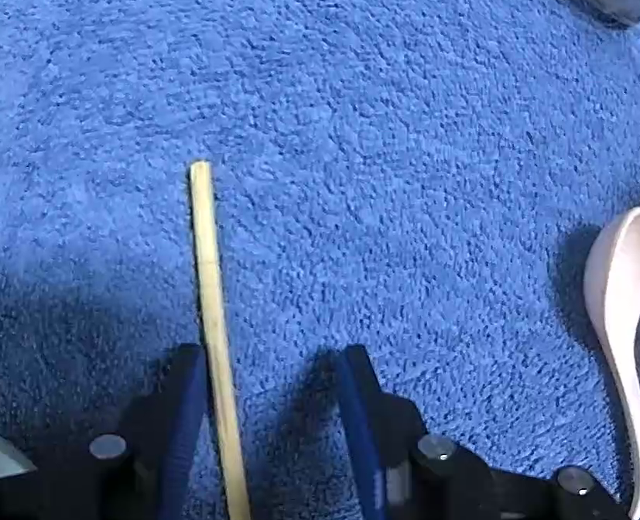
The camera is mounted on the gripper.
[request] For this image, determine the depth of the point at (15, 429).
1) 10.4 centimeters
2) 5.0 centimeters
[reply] 1
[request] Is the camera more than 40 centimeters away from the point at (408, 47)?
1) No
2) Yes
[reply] 1
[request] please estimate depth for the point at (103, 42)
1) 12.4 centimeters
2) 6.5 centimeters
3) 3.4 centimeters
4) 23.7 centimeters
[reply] 1
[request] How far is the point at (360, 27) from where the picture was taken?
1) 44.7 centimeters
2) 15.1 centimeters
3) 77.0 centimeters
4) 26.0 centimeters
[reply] 2
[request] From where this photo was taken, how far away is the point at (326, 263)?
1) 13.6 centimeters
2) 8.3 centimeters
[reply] 1
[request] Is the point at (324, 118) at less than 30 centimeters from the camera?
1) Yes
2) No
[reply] 1
